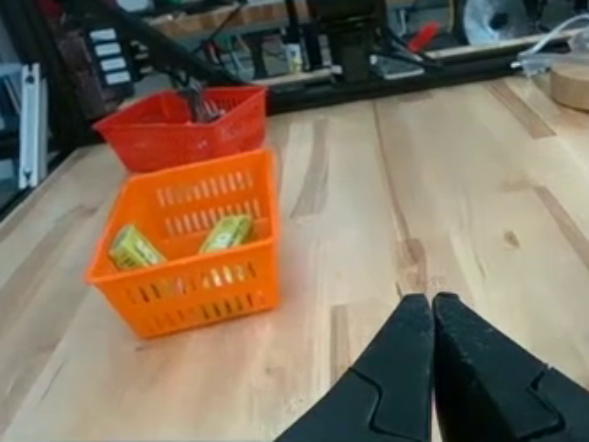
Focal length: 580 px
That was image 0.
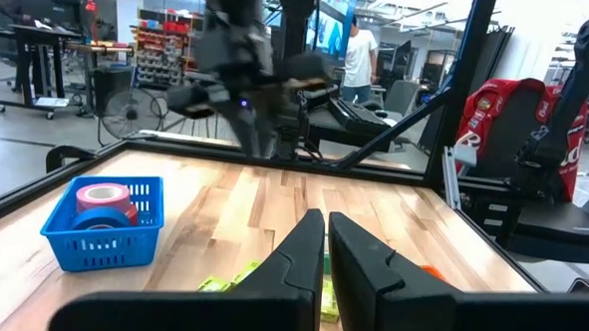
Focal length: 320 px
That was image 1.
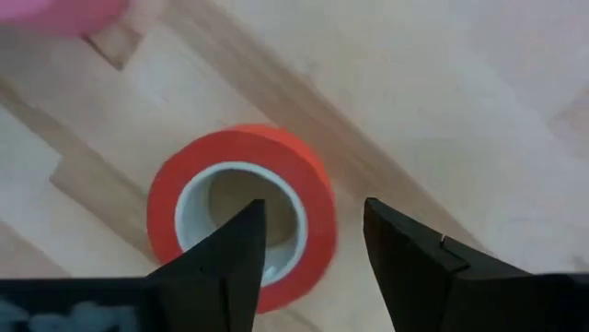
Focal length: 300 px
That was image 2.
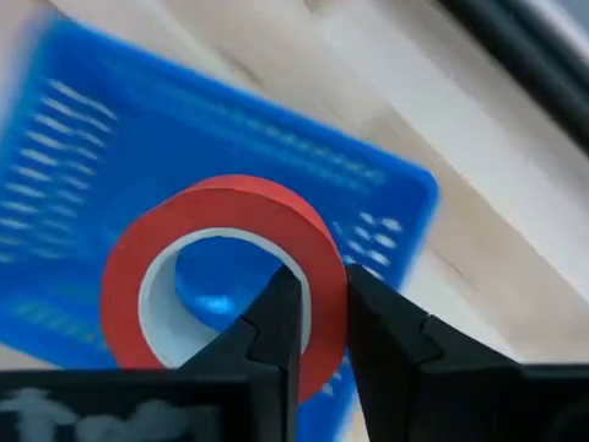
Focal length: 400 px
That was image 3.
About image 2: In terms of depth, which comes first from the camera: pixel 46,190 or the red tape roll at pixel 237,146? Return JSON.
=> {"estimate": "red tape roll at pixel 237,146"}
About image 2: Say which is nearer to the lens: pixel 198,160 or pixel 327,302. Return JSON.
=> {"estimate": "pixel 198,160"}
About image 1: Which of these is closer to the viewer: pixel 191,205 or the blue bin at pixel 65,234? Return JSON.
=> {"estimate": "blue bin at pixel 65,234"}
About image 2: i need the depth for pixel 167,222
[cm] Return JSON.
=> {"estimate_cm": 10.4}
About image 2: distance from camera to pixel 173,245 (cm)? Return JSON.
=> {"estimate_cm": 10.5}
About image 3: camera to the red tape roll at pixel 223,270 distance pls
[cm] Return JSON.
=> {"estimate_cm": 20.2}
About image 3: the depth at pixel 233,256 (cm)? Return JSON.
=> {"estimate_cm": 20.1}
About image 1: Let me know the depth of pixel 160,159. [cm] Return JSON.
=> {"estimate_cm": 78.6}
